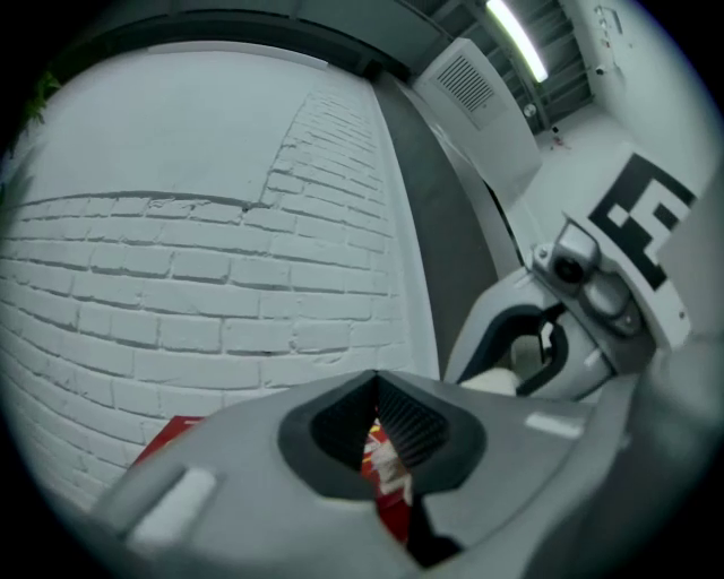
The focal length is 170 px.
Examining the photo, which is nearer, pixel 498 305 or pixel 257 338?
pixel 498 305

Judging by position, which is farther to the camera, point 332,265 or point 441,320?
point 441,320

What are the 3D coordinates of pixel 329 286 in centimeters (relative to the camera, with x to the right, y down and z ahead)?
(-8.3, 0.0, 37.2)

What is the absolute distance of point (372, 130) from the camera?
0.701m

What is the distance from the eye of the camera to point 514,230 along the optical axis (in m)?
1.993

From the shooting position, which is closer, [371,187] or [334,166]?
[334,166]

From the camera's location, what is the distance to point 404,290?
481 mm

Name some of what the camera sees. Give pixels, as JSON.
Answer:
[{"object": "box", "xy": [171, 437]}]

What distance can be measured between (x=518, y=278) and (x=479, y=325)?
4.4 centimetres

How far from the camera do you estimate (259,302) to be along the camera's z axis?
0.947 ft

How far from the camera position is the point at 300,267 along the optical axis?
348mm

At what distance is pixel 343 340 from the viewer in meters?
0.353

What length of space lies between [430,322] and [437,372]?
0.139 metres

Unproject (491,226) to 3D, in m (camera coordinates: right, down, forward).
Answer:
(0.354, -0.171, 0.408)

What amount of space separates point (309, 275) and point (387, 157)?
65.6 centimetres

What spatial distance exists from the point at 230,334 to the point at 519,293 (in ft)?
1.261

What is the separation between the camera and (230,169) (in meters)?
0.304

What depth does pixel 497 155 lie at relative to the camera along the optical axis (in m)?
1.576
